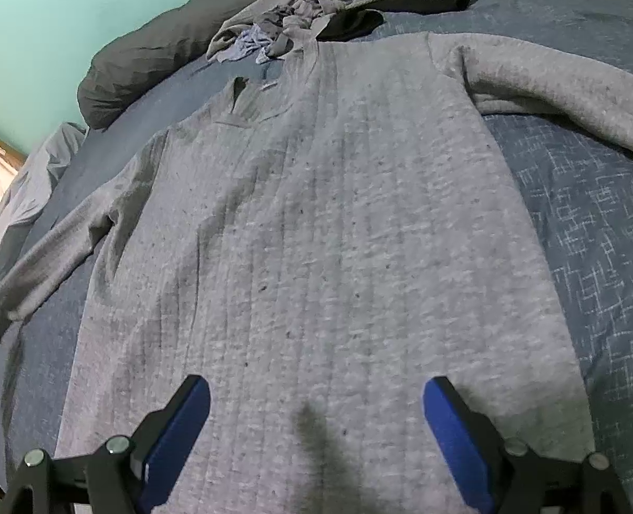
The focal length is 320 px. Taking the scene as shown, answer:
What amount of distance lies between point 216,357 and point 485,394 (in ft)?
0.529

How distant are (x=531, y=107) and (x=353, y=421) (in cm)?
26.2

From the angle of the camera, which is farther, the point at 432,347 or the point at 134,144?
the point at 134,144

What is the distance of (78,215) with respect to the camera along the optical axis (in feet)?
1.467

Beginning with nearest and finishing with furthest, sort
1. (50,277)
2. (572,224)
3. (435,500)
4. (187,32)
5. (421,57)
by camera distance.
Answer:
(435,500) < (572,224) < (421,57) < (50,277) < (187,32)

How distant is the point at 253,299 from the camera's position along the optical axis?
205 mm

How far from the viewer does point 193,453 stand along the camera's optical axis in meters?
0.165

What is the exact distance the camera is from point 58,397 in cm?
28.9

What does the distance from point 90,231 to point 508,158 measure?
0.504 metres

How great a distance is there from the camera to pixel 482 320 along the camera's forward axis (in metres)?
0.138

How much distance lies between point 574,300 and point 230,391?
20.5cm

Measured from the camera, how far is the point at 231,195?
0.272m

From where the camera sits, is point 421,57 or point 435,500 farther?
point 421,57

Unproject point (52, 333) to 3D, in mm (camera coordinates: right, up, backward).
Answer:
(-409, -104, -365)

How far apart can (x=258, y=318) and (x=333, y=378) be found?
65mm

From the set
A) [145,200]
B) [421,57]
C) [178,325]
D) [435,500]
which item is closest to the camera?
[435,500]

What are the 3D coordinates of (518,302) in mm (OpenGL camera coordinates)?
(98, -19, -134)

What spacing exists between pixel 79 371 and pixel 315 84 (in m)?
0.414

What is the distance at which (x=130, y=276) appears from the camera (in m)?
0.302

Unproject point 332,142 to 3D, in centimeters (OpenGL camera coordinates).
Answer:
(1.3, 9.4, -25.2)

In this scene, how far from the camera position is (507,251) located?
0.148 meters

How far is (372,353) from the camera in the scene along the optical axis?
0.506 feet

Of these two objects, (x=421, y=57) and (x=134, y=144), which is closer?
(x=421, y=57)
